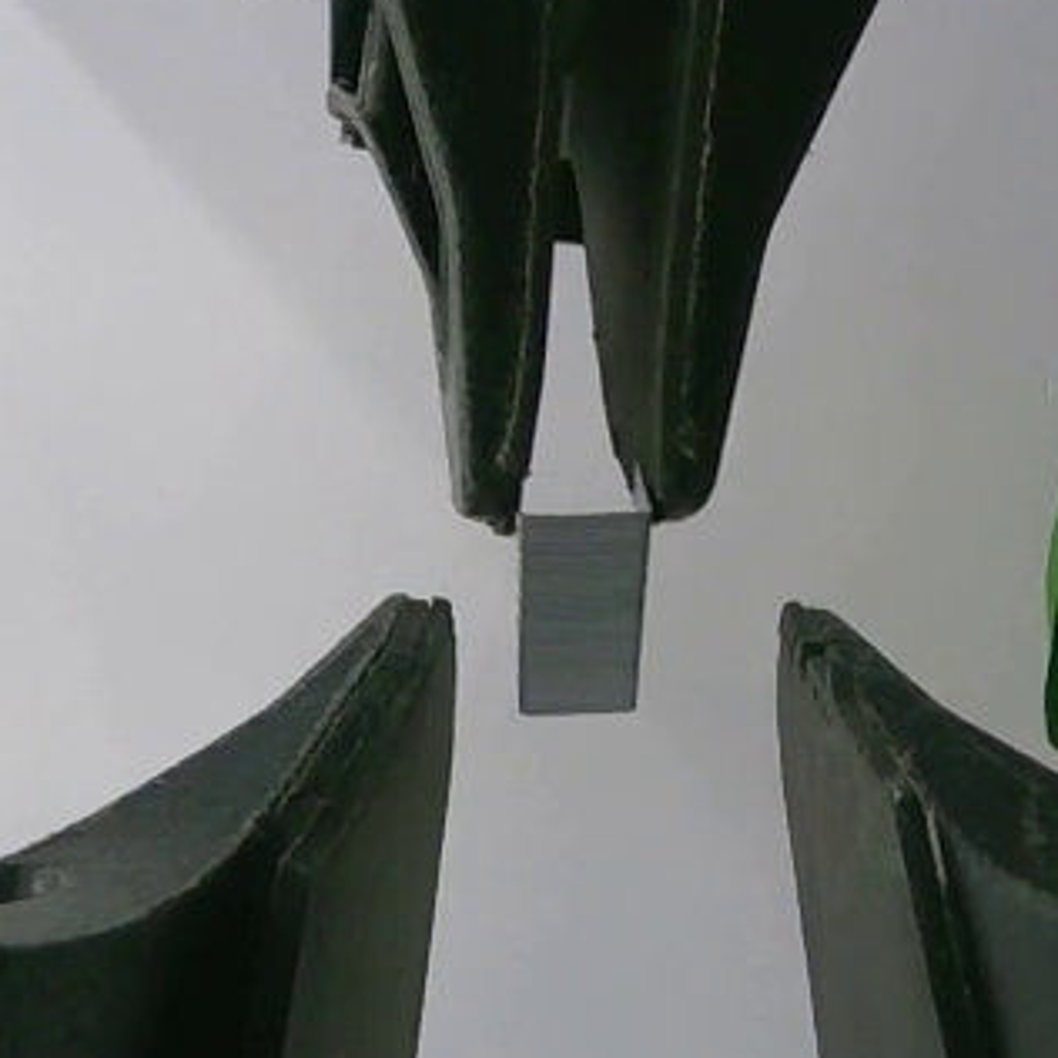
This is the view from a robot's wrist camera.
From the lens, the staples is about 0.13 m away.
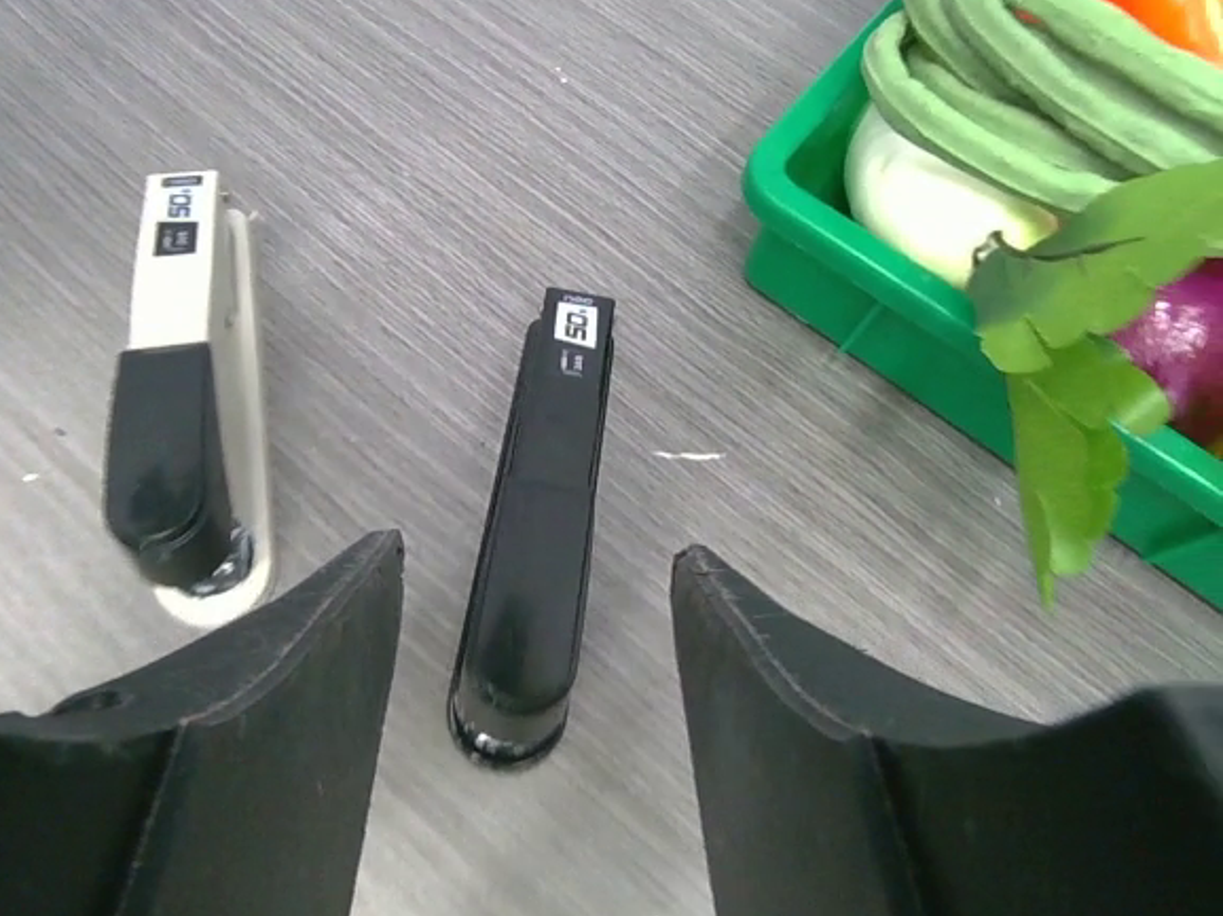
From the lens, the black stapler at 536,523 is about 0.21 m away.
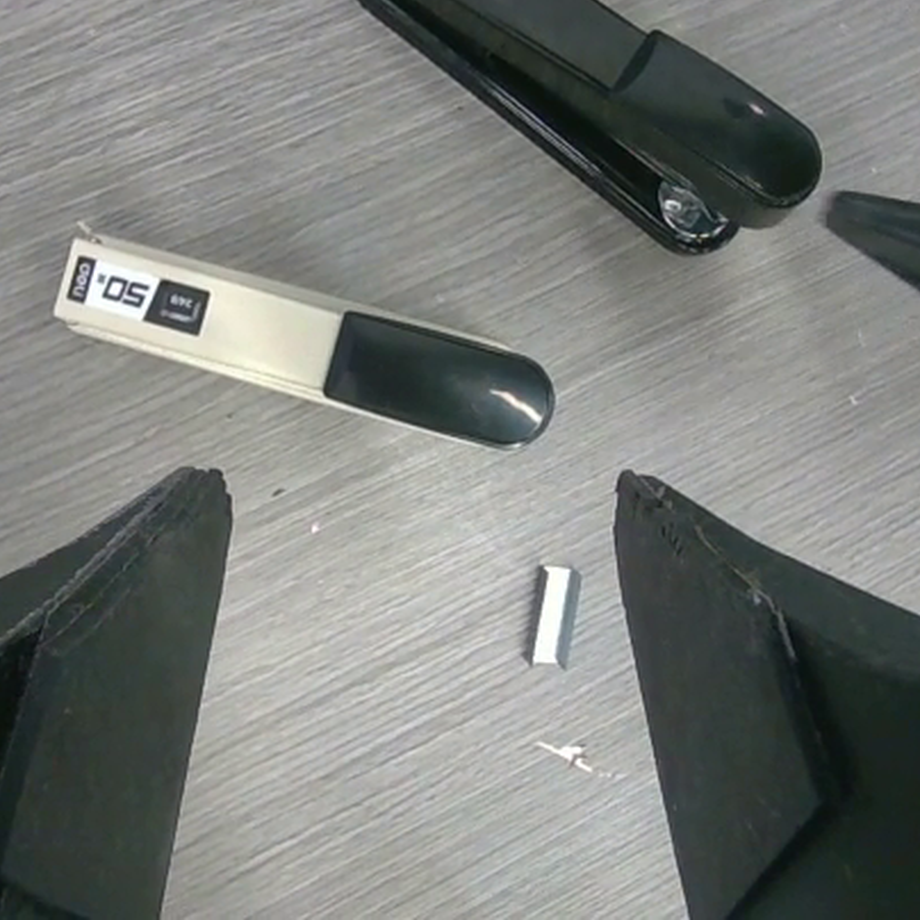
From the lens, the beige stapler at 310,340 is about 0.25 m away.
